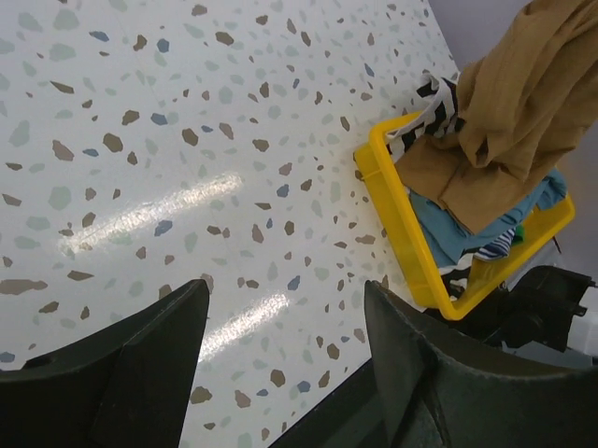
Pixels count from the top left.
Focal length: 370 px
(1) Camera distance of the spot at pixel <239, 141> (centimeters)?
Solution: Somewhere near 39.3 cm.
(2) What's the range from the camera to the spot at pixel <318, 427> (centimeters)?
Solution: Roughly 37.5 cm.
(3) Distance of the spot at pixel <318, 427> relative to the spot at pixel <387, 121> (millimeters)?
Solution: Just about 343 mm.
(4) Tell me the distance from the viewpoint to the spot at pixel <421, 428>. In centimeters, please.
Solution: Somewhere near 7.8 cm.
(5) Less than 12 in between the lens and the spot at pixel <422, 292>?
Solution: No
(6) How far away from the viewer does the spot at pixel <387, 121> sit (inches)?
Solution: Roughly 16.6 in from the viewpoint.
